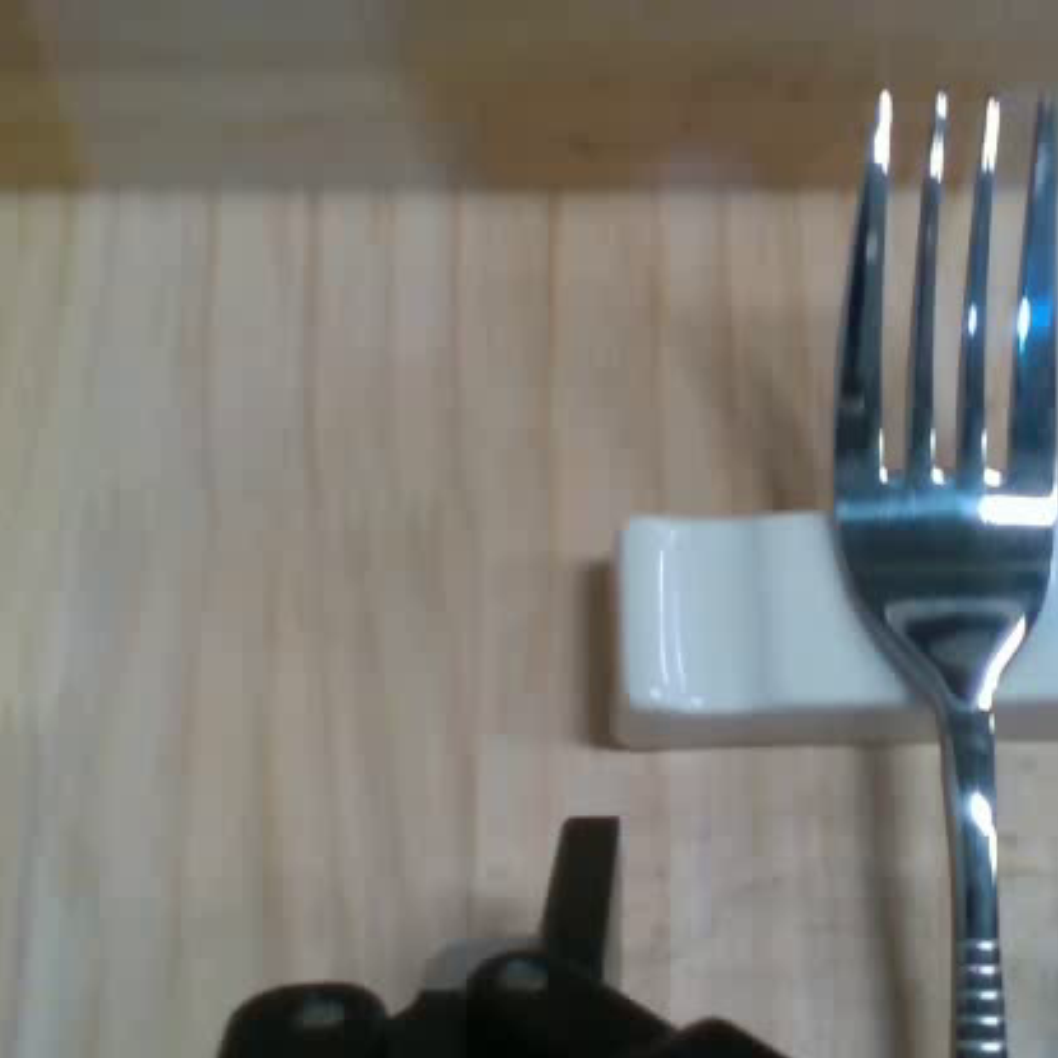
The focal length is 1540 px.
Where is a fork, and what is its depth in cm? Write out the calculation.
Location: (944, 549)
Edge pixels: (855, 597), (1043, 597)
Apparent span = 1043 - 855 = 188 px
Physical span ≈ 2.7 cm
Distance from the camera = focal length × physical span / apparent span = 1540 × 2.7 / 188 = 22.1 cm
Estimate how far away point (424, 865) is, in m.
0.227
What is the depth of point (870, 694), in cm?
22.2
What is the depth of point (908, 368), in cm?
23.8
